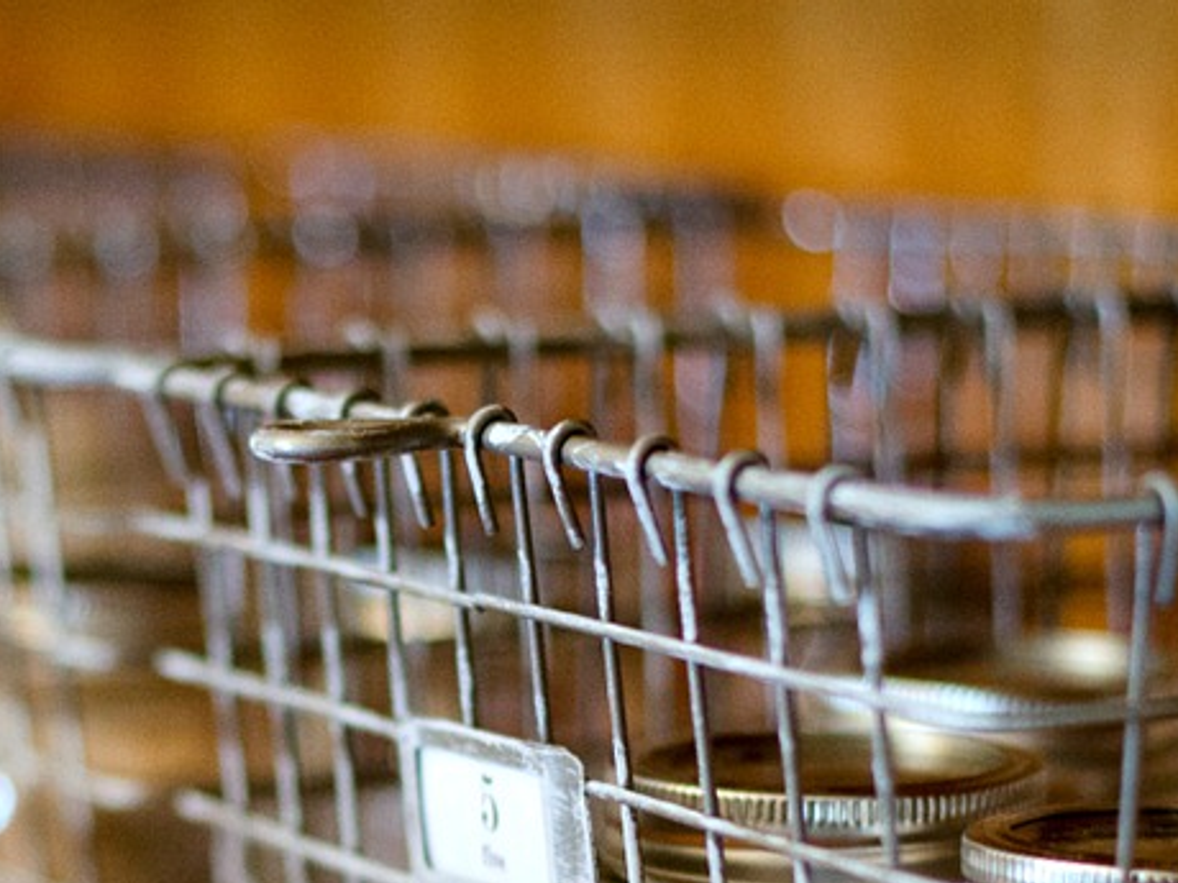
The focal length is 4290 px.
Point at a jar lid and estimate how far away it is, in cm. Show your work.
Location: (833, 799)
Edge pixels: (644, 825), (1038, 784)
Size in the image = sqrt((1038 - 644)^2 + (825 - 784)^2) = 396 px
Actual size ≈ 6.8 cm
Depth = focal length * actual size / size in the image = 4290 * 6.8 / 396 = 73.7 cm
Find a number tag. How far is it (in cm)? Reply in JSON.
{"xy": [503, 845], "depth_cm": 75.1}
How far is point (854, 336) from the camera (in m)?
0.90
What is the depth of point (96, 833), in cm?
92.1
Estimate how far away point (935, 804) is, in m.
0.72
